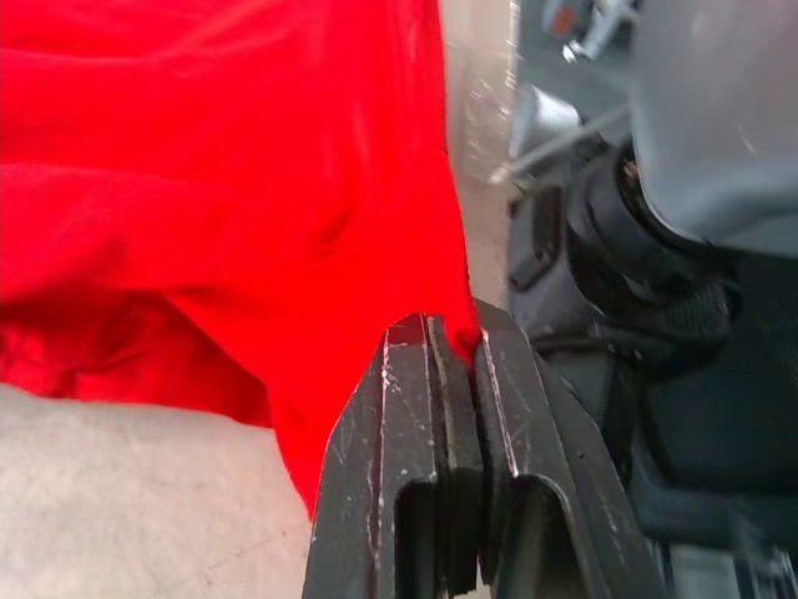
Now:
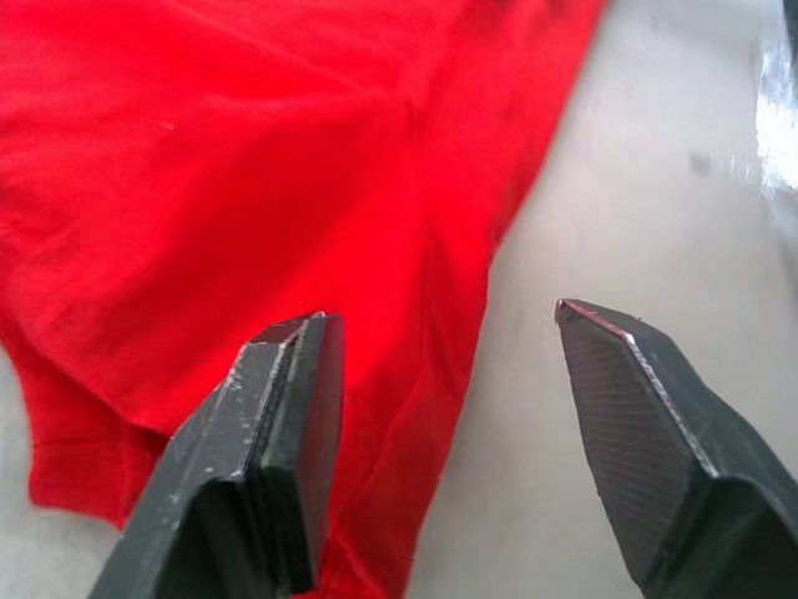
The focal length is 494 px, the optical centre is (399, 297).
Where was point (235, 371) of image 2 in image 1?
on the gripper
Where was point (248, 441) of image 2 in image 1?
on the gripper
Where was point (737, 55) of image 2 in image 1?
out of view
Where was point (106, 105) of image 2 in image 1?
out of view
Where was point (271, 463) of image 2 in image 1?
on the gripper
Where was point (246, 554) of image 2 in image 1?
on the gripper
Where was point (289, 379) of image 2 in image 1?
on the gripper
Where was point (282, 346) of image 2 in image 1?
on the gripper
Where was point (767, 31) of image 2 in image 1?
out of view
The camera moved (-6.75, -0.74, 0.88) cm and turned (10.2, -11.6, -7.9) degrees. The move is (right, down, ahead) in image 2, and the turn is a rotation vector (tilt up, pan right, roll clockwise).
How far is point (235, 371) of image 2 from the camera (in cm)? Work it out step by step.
Match in image 1: it moves with the camera, so can't triangulate
Depth by eye ≈ 6.8 cm
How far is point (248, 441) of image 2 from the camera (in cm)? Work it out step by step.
Match in image 1: it moves with the camera, so can't triangulate
Depth by eye ≈ 5.8 cm
